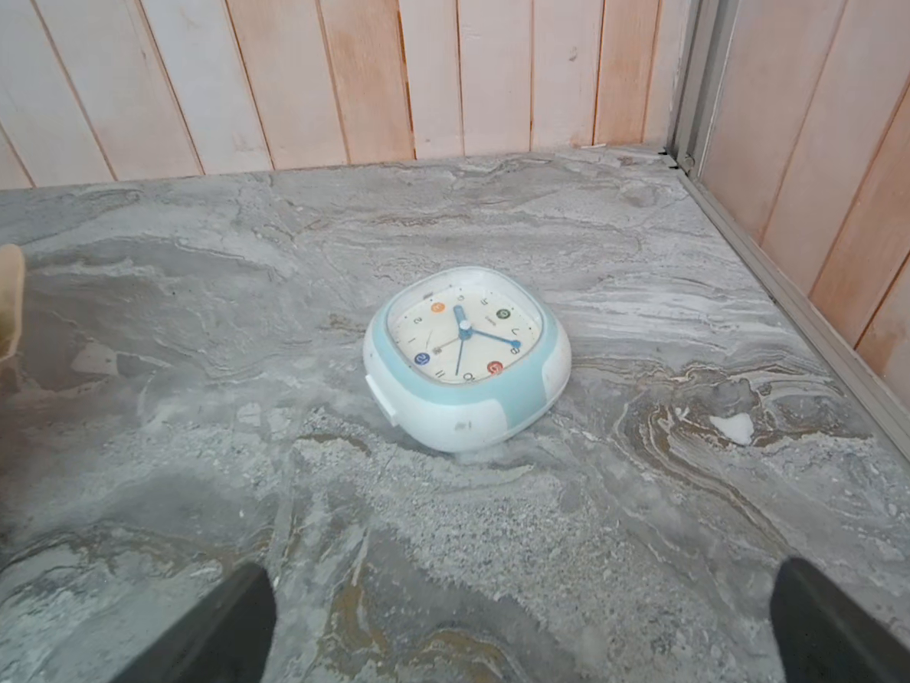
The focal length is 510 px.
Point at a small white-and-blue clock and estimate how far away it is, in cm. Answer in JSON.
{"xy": [466, 356], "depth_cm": 25.4}
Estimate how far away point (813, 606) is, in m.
0.086
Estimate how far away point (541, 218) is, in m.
0.414
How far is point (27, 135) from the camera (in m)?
0.453
